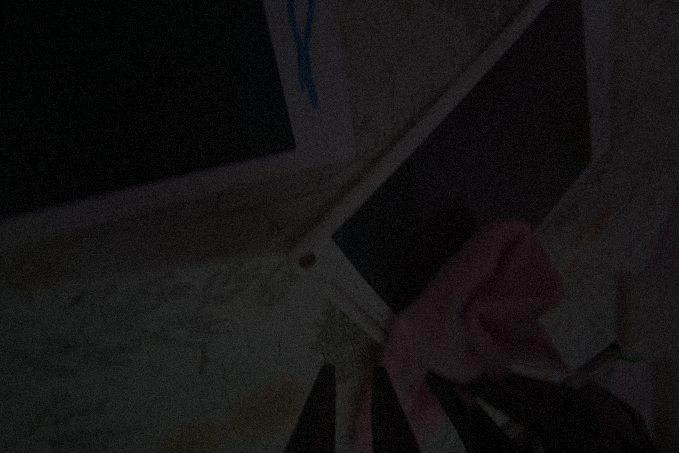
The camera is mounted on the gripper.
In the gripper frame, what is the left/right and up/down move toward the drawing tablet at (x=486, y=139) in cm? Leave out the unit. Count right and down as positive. 7.6, -5.4
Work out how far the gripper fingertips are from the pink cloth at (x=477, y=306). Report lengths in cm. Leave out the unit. 9.9
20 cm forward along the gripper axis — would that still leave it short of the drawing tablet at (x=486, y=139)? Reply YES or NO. NO
